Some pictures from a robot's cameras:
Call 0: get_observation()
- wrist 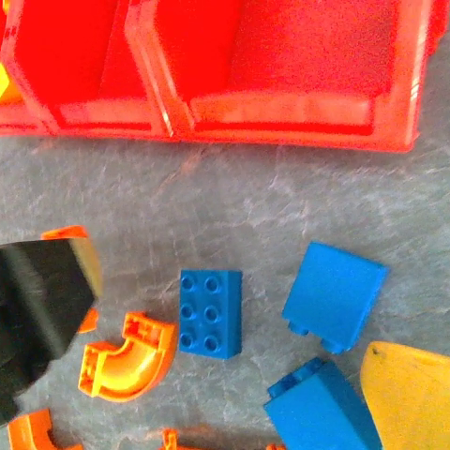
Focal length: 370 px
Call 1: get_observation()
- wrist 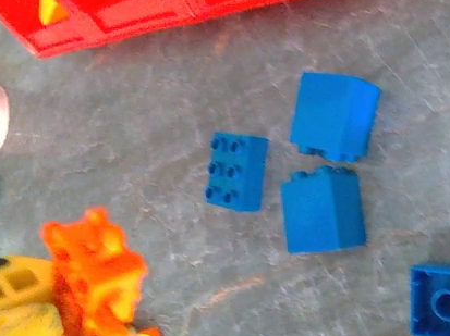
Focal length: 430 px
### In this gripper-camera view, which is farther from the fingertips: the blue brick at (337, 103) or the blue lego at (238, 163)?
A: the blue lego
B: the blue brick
A

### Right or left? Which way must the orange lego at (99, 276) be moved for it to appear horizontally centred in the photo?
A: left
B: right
B

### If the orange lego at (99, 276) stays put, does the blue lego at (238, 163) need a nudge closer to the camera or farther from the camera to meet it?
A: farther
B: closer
B

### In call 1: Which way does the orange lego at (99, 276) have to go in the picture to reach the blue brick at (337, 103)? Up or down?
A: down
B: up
B

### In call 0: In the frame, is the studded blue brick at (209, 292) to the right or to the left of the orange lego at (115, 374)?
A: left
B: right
B

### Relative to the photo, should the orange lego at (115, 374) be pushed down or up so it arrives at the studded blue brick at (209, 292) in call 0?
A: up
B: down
A

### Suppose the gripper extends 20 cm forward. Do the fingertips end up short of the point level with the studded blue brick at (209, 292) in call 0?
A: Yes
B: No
B

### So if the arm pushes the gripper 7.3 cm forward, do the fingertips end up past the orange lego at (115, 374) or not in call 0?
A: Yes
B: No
B

